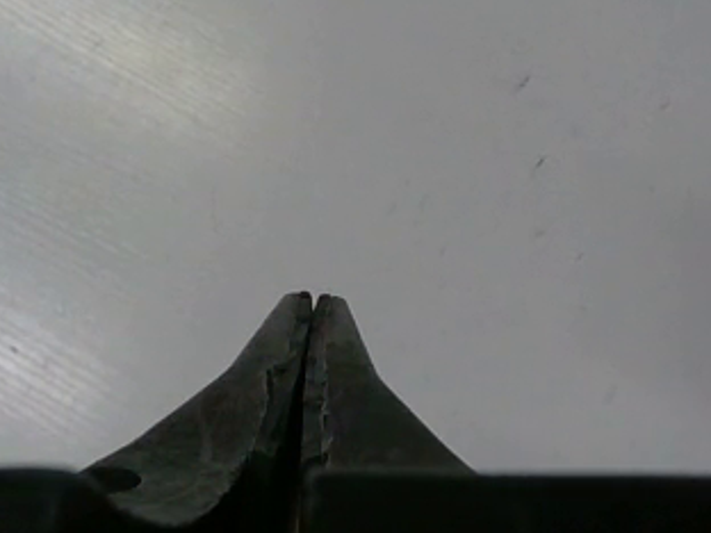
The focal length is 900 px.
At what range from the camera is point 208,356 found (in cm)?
39.0

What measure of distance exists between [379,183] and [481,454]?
124mm

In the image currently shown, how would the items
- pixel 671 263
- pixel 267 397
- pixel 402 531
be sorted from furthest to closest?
1. pixel 671 263
2. pixel 267 397
3. pixel 402 531

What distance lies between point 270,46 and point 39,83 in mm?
103

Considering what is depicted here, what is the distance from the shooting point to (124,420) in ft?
1.283

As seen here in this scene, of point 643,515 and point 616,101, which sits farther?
point 616,101

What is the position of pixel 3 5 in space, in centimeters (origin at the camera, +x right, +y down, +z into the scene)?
(-15.8, -11.7, 39.1)

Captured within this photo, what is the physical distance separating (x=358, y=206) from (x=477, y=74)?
0.078m

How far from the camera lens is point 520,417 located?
38.9 centimetres

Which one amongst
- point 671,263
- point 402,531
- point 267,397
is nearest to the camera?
point 402,531

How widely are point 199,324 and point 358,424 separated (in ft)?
1.006

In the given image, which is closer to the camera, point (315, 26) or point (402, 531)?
point (402, 531)

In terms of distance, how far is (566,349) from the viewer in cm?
38.9

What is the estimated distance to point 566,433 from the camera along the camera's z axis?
0.389m

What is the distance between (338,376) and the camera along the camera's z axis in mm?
107

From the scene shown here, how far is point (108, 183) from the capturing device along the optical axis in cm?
39.0

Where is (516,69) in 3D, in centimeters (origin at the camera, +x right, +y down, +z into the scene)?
(7.0, -8.7, 38.9)

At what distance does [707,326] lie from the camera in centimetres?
38.9

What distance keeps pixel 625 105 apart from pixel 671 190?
0.042 m

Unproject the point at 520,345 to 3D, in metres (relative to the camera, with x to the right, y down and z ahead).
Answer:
(0.071, 0.033, 0.390)

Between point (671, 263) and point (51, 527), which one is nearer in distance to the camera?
point (51, 527)

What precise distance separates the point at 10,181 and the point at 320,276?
143 millimetres

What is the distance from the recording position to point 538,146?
1.277 feet
